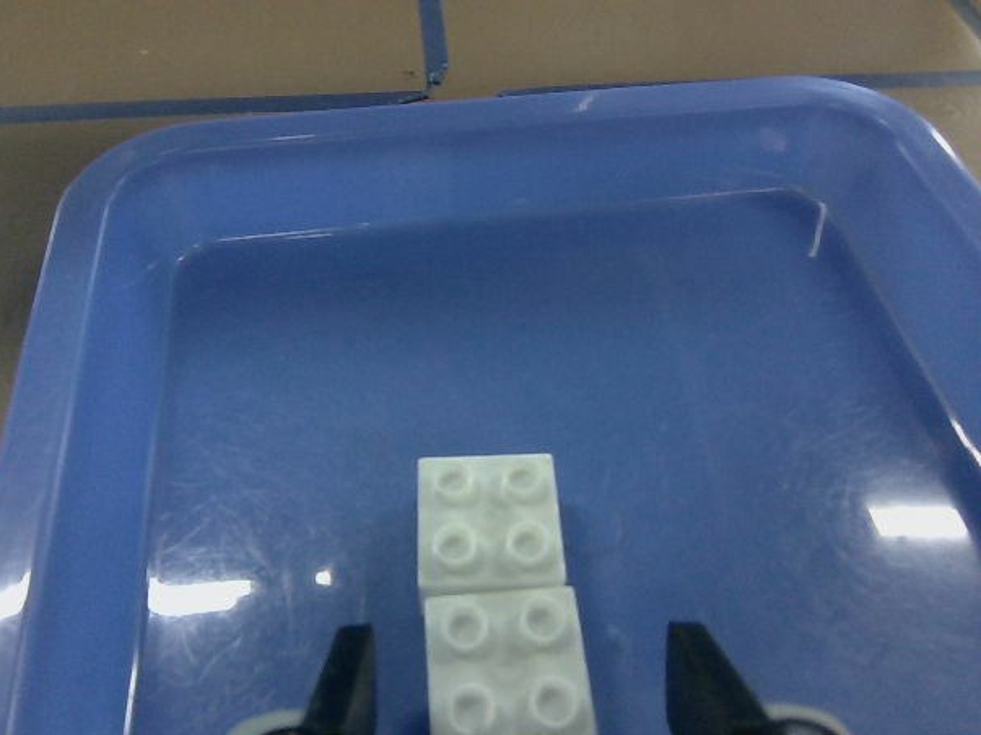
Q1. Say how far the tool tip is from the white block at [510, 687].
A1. It's 8 mm.

